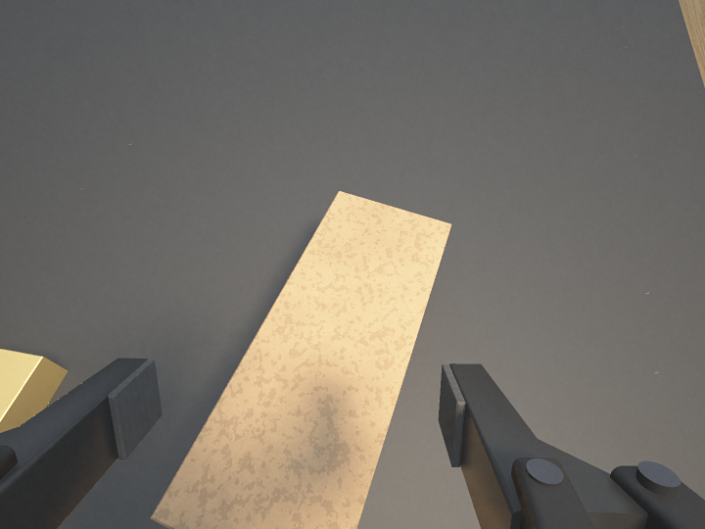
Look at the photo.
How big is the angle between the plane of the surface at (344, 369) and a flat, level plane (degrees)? 0
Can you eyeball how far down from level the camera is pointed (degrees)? 55
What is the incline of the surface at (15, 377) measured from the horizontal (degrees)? 0
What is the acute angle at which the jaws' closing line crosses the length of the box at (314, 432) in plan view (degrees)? 70
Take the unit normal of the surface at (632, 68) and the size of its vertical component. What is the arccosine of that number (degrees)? 0
